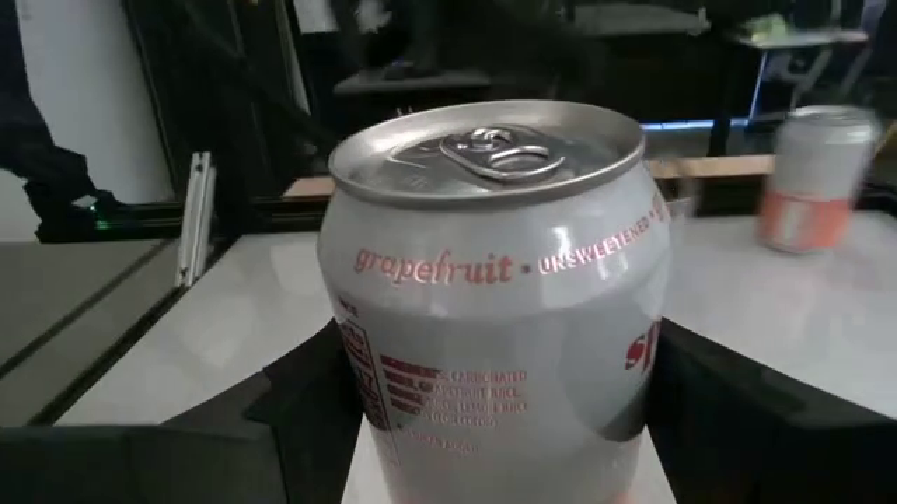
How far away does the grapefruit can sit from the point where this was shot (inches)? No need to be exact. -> 3 inches
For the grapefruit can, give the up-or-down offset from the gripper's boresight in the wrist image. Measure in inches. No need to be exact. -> 1 inch up
